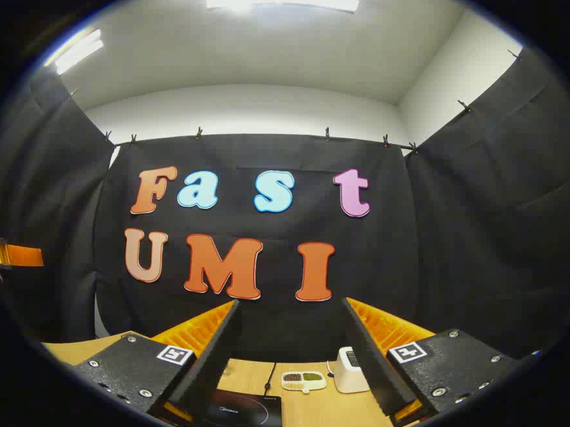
Query: Estimate how far from the lens point column 288, row 81 is. No need to be exact.
Result: 6 ft
Query: Tell me: point column 346, row 268 or point column 172, row 105, which is nearer the camera?
Result: point column 346, row 268
Query: Is point column 205, row 148 more distant from the camera than 8 ft? Return a boolean.
Result: false
Query: Checking: how far is point column 369, row 124 from my camera right now? No need to be exact.
Result: 6 ft
Query: how far point column 211, row 98 from point column 423, row 306
No need to be exact.
Result: 8 ft
Query: Point column 205, row 148 to point column 172, row 105, how far? No need to be exact.
Result: 4 ft
